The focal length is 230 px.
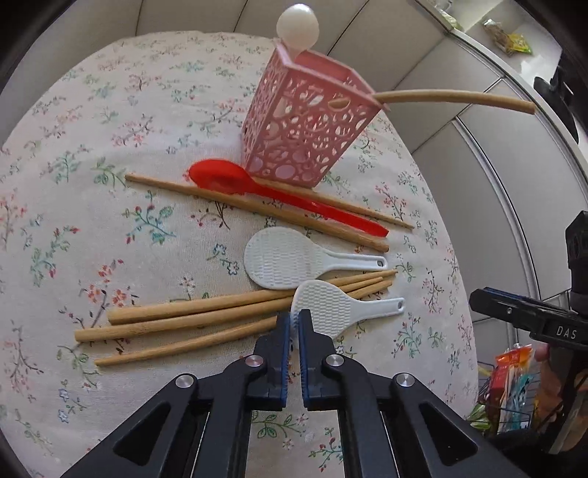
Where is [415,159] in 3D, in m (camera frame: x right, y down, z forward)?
(0.527, -0.434, 0.824)

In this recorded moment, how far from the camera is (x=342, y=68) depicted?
0.141 meters

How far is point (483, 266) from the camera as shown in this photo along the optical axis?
1.946ft

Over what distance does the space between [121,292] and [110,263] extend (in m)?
0.021

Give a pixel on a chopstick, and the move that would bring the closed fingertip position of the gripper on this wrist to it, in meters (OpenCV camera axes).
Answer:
[456,97], offset (0.100, -0.134, -0.044)

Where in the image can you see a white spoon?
[297, 24]

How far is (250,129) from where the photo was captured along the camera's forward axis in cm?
16.3

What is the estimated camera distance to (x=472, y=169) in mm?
587

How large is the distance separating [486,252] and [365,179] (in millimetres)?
672

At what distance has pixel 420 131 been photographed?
77.0 centimetres

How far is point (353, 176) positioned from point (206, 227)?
170mm

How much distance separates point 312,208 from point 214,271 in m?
0.094

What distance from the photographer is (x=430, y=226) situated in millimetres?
279

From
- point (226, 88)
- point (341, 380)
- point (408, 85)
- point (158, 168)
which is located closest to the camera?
point (341, 380)

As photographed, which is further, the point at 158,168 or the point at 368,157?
the point at 368,157

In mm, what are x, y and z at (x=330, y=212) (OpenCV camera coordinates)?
(30, -40, 192)

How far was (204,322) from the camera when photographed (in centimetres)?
12.3

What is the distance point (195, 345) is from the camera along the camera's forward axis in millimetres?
118

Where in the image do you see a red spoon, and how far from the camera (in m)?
(228, 180), 0.154 m

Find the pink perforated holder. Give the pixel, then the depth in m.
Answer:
[304, 121], 0.130 m
